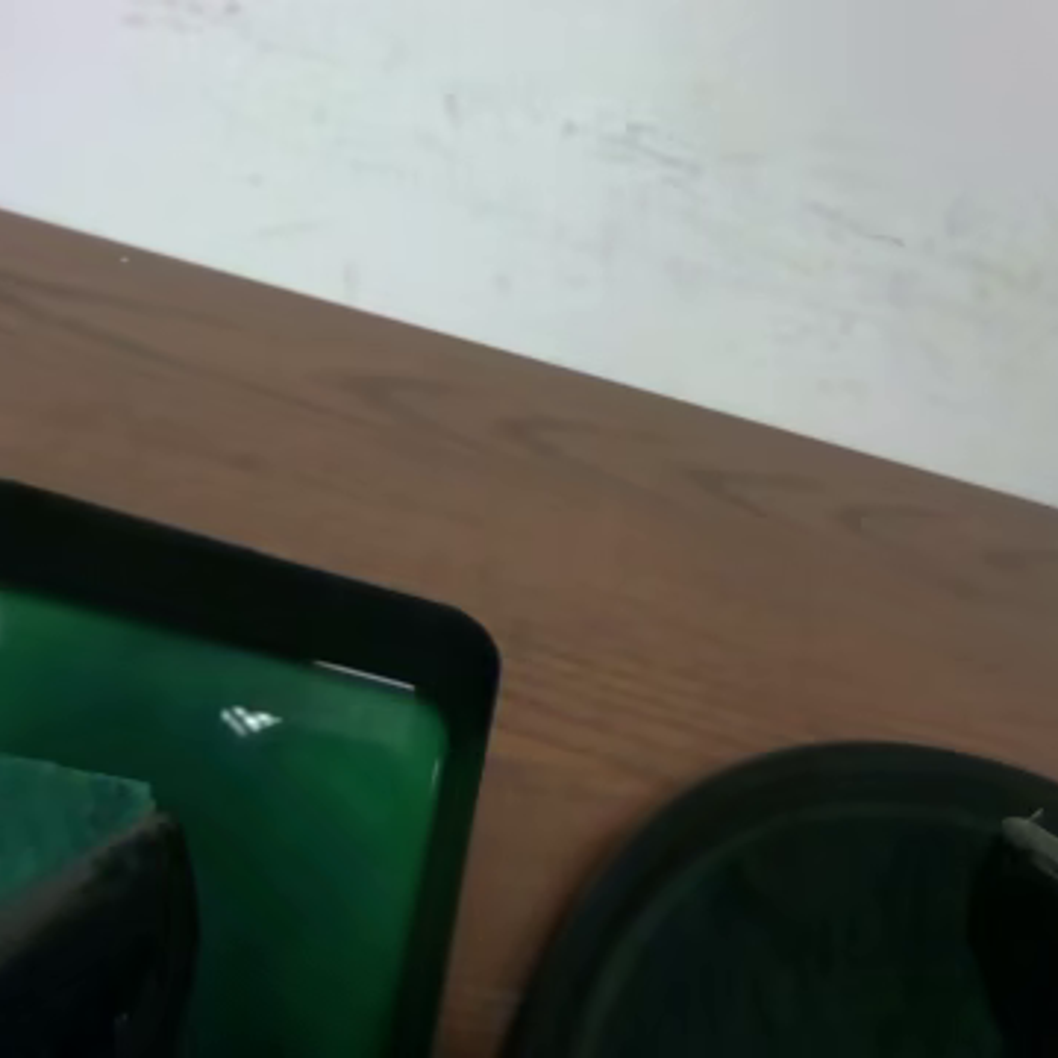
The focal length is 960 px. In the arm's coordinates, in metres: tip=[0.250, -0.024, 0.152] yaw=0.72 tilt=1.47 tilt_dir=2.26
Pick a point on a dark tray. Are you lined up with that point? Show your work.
Dark tray: at (13, 621)
Where the gripper would land if lowered vertically: below the image
Offset right in the image ~ -0.137 m
Offset up in the image ~ 0.170 m
Image right, in the arm's axes = (cos(yaw), sin(yaw)) = (cos(0.72), sin(0.72)) = (0.752, 0.659)
Image up, in the arm's axes = (-sin(yaw), cos(yaw)) = (-0.659, 0.752)
Move = offset right * image right + offset up * image up = -0.137 * (0.752, 0.659) + 0.170 * (-0.659, 0.752) = (-0.215, 0.038) m
Goal = tip + move = (0.250, -0.024) + (-0.215, 0.038) = (0.035, 0.014) m
Distance to move = sqrt((-0.215)**2 + 0.038**2) = 0.218 m
Lined up (within 0.02 m)? 0.218 >= 0.02, so no
